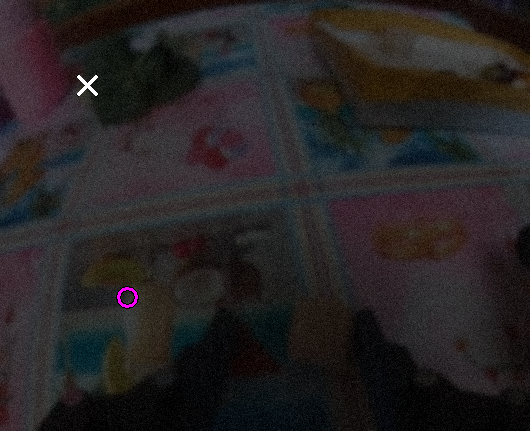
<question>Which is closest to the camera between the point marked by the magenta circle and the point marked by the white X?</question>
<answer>point marked by the magenta circle</answer>
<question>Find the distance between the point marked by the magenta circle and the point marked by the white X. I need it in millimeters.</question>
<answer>191</answer>
